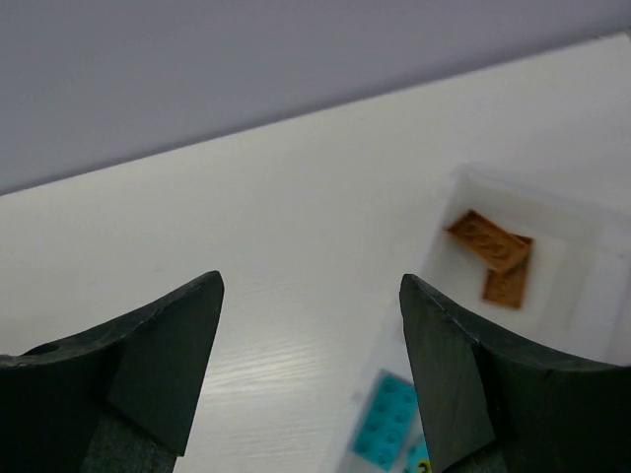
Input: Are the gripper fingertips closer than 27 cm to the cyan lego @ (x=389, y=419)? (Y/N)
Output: Y
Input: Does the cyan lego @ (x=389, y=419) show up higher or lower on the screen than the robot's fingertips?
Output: lower
